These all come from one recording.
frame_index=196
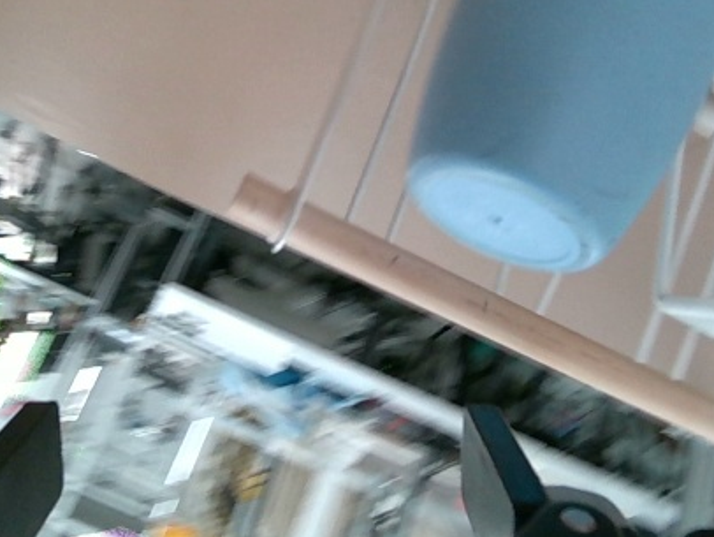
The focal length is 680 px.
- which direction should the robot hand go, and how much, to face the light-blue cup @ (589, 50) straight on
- Right 7.6 cm, up 9.4 cm.
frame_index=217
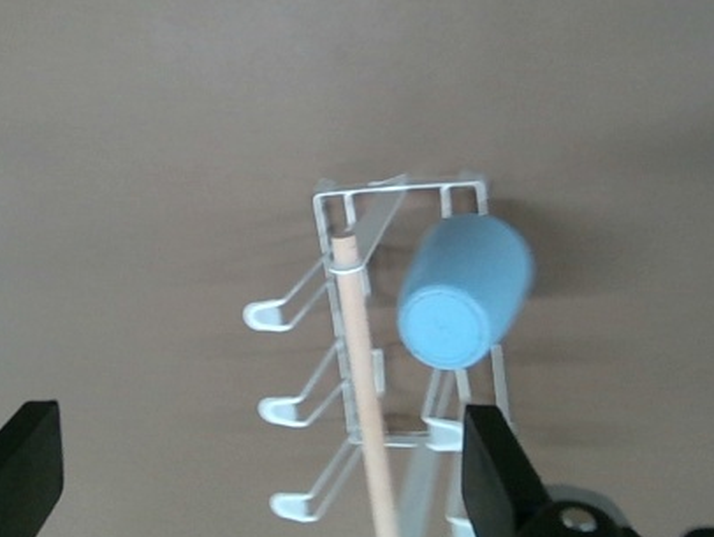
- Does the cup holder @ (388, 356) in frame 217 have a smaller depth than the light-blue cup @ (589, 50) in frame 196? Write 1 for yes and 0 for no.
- 0
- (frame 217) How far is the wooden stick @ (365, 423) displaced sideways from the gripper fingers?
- Right 4.5 cm.
